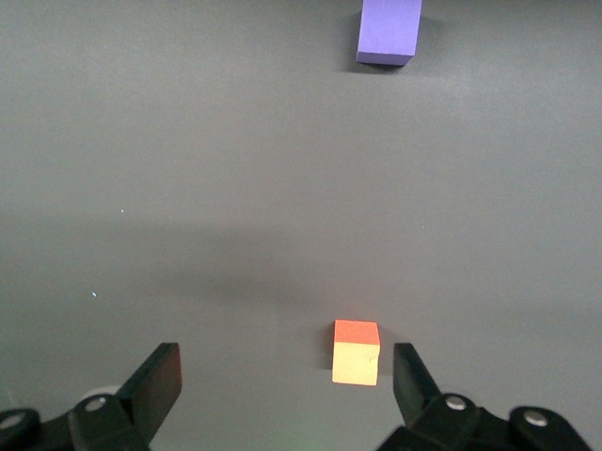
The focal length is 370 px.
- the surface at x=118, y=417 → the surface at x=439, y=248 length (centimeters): 45.8
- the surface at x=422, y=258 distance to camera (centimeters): 49.8
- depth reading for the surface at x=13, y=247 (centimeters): 56.4
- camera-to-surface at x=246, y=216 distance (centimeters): 51.0
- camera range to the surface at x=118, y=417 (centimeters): 10.0
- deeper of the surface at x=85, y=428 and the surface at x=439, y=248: surface at x=439, y=248
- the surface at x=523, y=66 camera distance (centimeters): 42.9
